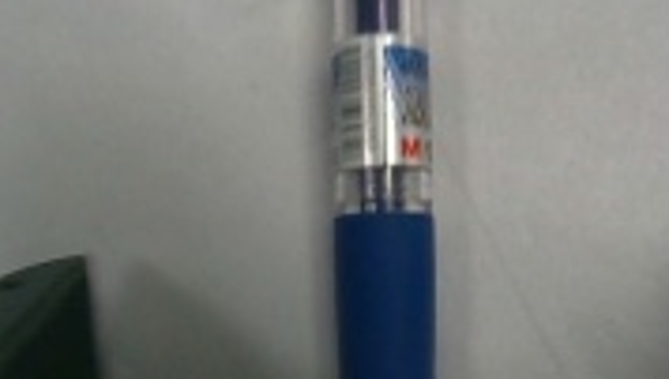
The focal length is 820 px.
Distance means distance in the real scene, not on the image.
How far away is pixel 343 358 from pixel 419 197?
2.1 centimetres

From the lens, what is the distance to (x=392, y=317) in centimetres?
9.2

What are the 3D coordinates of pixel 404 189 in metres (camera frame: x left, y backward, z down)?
(-0.008, -0.096, 0.000)

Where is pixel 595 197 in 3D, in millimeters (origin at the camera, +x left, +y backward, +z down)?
(-33, -103, 1)

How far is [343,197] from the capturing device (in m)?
0.10

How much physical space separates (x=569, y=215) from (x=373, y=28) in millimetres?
34

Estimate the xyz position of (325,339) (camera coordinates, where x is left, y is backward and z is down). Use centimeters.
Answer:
(0.1, -10.1, 1.9)

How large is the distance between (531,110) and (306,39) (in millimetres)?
30

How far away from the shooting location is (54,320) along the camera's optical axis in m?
0.08

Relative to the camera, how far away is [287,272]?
0.335 feet

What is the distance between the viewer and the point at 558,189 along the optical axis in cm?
10.3

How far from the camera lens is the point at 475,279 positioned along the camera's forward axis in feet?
0.33

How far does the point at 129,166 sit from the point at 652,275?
67mm

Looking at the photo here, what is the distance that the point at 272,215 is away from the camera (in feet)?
0.34

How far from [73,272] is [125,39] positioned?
0.117ft

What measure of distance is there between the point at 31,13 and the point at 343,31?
41 mm

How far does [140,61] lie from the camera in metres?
0.11

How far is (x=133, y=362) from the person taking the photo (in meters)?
0.10
